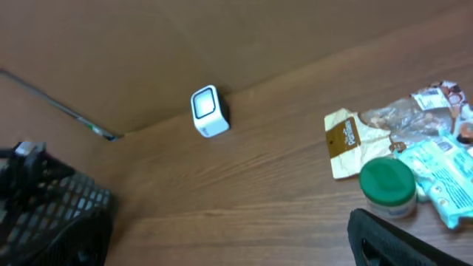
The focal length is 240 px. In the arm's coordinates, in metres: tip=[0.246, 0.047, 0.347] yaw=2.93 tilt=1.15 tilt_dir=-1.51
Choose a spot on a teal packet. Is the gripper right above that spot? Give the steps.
Teal packet: pixel (446, 174)
Where the gripper would land: below the image
Offset right in the image ≈ 0.144 m
Offset up in the image ≈ 0.122 m
Image right, in the arm's axes = (cos(yaw), sin(yaw)) = (cos(2.93), sin(2.93)) = (-0.978, 0.210)
Image up, in the arm's axes = (-sin(yaw), cos(yaw)) = (-0.210, -0.978)
Move = offset right × image right + offset up × image up = 0.144 × (-0.978, 0.210) + 0.122 × (-0.210, -0.978) = (-0.166, -0.089) m
New position = tip + move = (0.246, 0.047) + (-0.166, -0.089) = (0.080, -0.042) m
Length of the move = √((-0.166)² + (-0.089)²) = 0.188 m
Lined up (within 0.02 m)? 0.188 ≥ 0.02, so no
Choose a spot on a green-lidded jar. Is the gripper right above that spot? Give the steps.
Green-lidded jar: pixel (388, 187)
Where the gripper would land: below the image
Offset right in the image ≈ 0.071 m
Offset up in the image ≈ 0.104 m
Image right, in the arm's axes = (cos(yaw), sin(yaw)) = (cos(2.93), sin(2.93)) = (-0.978, 0.210)
Image up, in the arm's axes = (-sin(yaw), cos(yaw)) = (-0.210, -0.978)
Move = offset right × image right + offset up × image up = 0.071 × (-0.978, 0.210) + 0.104 × (-0.210, -0.978) = (-0.091, -0.087) m
New position = tip + move = (0.246, 0.047) + (-0.091, -0.087) = (0.155, -0.040) m
Length of the move = √((-0.091)² + (-0.087)²) = 0.126 m
Lined up (within 0.02 m)? 0.126 ≥ 0.02, so no
